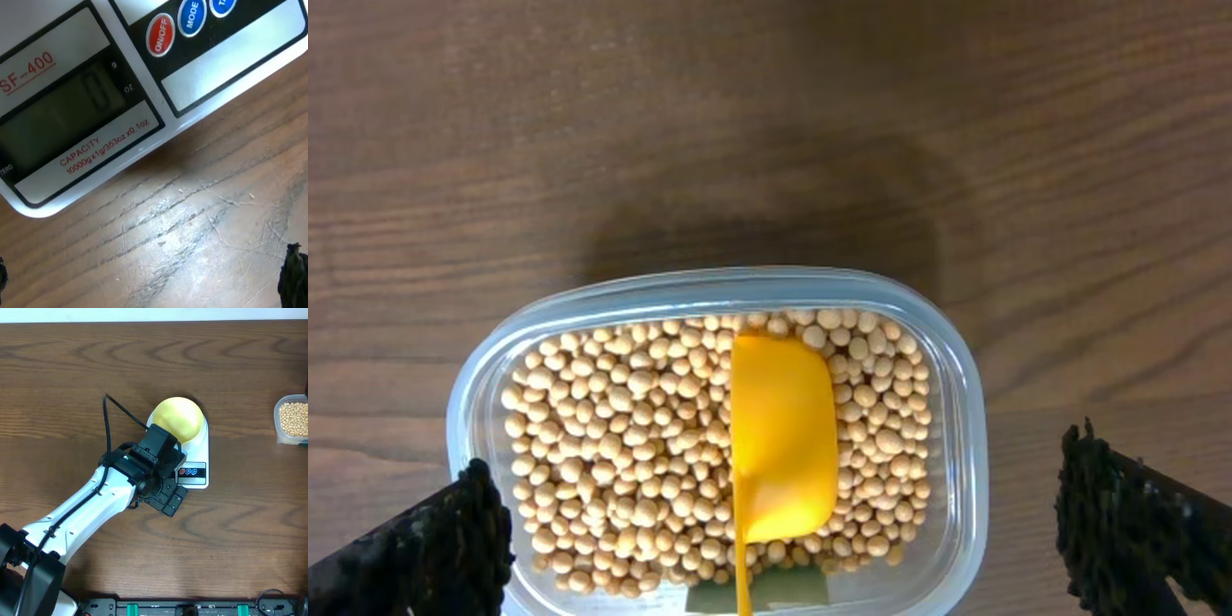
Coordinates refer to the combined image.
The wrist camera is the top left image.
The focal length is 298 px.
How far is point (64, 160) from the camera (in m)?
0.123
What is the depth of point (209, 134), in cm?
14.5
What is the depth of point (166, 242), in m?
0.155
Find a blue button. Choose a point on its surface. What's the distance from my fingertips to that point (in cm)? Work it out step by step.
Where the fingertips would meet: at (142, 269), depth ≈ 9.5 cm
Blue button: at (192, 17), depth ≈ 11.4 cm
Ahead = object depth − fingertip depth = 11.4 − 9.5 = 1.9 cm
Right of the fingertips ≈ 1.9 cm
Down from the fingertips ≈ -9.1 cm
Total distance = √(ahead² + right² + down²) = √(1.9² + 1.9² + (-9.1)²) = 9.5 cm
